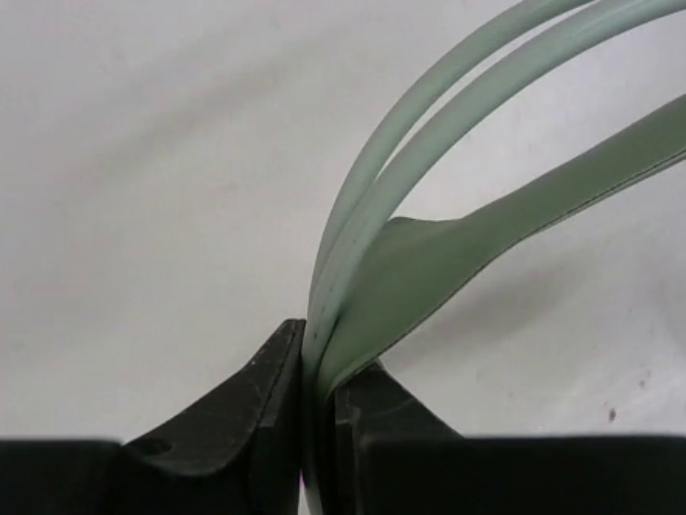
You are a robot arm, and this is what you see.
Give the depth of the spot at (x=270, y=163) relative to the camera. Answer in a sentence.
In camera coordinates, the spot at (x=270, y=163) has a depth of 13.9 inches.
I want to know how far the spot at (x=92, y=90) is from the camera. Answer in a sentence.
The distance between the lens and the spot at (x=92, y=90) is 14.0 inches.
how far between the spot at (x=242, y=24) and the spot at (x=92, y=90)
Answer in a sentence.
The spot at (x=242, y=24) and the spot at (x=92, y=90) sit about 3.8 inches from each other.
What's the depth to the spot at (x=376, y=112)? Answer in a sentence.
The distance between the lens and the spot at (x=376, y=112) is 13.9 inches.
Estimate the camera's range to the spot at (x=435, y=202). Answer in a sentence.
The distance from the camera to the spot at (x=435, y=202) comes out to 13.8 inches.
